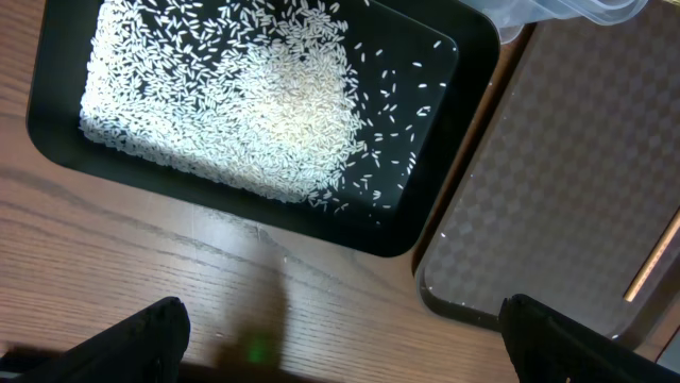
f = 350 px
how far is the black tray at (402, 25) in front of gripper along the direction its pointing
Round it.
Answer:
~22 centimetres
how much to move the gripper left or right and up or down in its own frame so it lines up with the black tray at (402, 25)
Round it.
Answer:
right: 5 centimetres, then up: 7 centimetres
